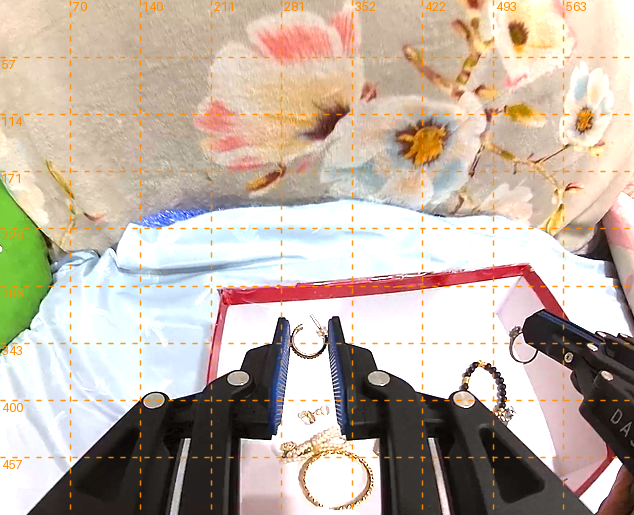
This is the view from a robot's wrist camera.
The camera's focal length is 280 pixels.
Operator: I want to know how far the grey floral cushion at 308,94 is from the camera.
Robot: about 9.7 inches
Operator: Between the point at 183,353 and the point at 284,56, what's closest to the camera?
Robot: the point at 284,56
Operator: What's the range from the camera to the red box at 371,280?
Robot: about 9.2 inches
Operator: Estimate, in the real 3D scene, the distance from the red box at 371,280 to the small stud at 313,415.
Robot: about 5.2 inches
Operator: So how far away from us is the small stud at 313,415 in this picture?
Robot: about 8.8 inches
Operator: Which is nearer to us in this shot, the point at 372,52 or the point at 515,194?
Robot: the point at 372,52
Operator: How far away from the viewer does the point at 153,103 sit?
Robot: about 8.7 inches
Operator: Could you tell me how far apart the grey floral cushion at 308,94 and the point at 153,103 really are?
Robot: about 6.4 inches
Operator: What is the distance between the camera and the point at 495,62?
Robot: about 8.2 inches
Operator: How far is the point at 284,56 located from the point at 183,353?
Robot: about 12.4 inches
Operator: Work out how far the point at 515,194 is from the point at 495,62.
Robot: about 9.4 inches
